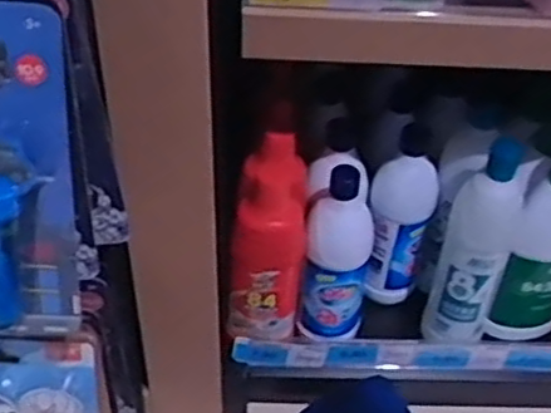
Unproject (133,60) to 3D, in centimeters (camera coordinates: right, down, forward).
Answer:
(-9.9, -10.1, 56.1)

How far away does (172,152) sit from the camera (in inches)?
24.37

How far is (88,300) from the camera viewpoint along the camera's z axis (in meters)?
0.632

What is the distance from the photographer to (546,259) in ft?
2.508

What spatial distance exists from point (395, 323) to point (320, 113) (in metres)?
0.264

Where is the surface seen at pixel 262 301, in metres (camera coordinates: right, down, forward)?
(-0.012, 0.091, 0.766)

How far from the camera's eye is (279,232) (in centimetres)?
70.4

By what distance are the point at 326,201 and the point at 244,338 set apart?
180 millimetres

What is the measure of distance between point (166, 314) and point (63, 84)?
38.5 cm

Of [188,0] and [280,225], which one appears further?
[280,225]

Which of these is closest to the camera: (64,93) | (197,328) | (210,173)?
(64,93)

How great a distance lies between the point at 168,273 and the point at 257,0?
27.4 centimetres

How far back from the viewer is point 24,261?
477 mm

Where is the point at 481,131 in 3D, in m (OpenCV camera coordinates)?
(0.194, -0.071, 0.751)

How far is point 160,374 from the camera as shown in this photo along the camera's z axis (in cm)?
82.4

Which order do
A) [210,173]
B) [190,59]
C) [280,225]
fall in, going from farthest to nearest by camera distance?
[280,225] > [210,173] > [190,59]

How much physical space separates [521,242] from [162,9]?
41.6 cm

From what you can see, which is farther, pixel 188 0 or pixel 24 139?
pixel 188 0

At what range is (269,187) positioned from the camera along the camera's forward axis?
674 millimetres

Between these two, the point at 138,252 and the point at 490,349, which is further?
the point at 490,349

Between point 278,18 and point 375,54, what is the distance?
0.077m

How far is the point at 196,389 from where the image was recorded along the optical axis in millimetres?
833

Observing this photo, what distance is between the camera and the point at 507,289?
2.589 ft
